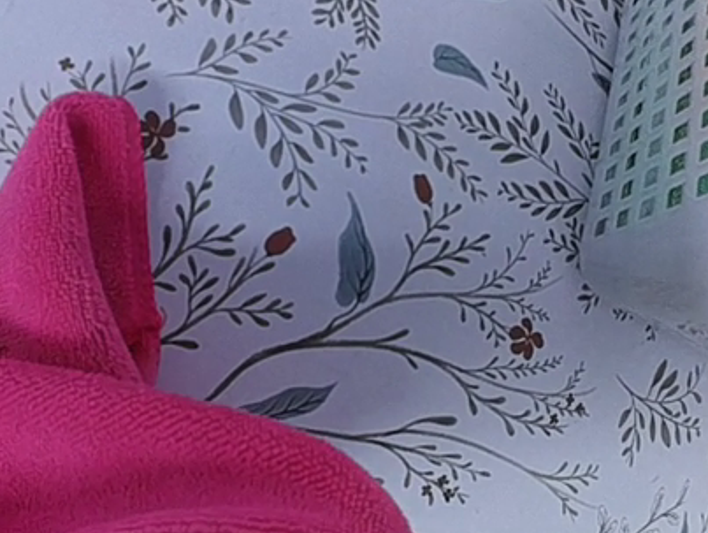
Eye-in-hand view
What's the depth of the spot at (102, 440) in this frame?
3.6 inches
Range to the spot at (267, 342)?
6.6 inches
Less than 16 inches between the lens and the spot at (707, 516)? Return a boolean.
True
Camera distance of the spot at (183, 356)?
6.2 inches
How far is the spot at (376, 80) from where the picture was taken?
7.3 inches
